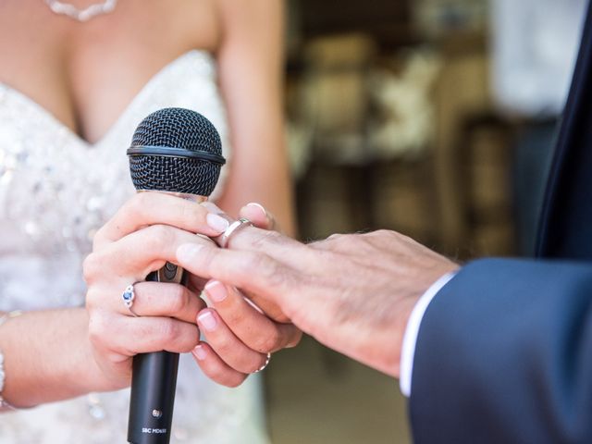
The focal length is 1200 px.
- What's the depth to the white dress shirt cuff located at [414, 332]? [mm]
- about 582 mm
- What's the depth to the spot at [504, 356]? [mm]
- about 543 mm
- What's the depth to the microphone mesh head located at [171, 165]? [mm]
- about 661 mm
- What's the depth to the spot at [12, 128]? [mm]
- about 883 mm
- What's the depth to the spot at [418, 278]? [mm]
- about 615 mm
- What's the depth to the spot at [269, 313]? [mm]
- about 721 mm
